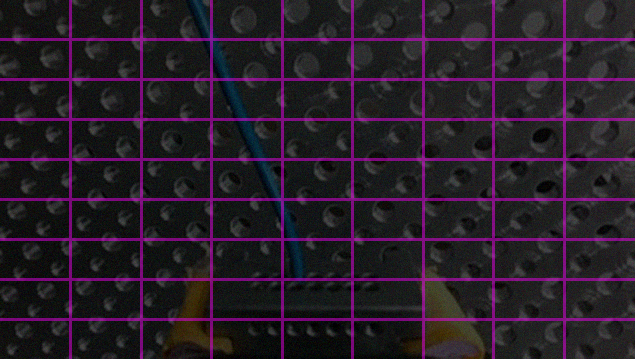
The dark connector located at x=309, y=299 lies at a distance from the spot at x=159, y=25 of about six inches.
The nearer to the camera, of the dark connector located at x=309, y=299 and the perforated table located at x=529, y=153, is the dark connector.
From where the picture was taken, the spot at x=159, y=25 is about nine inches away.
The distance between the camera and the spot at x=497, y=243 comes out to nine inches.
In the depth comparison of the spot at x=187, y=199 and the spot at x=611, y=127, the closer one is the spot at x=611, y=127.
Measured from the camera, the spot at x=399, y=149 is nine inches away.
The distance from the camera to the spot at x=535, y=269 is nine inches.
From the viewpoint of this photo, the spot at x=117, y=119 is ten inches away.
